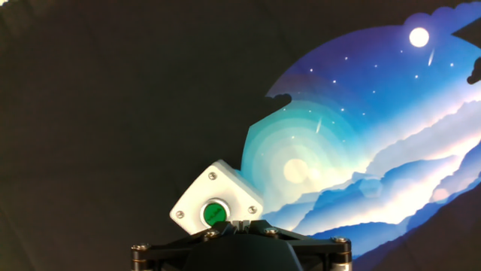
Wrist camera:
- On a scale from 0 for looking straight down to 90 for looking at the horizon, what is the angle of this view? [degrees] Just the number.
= 3
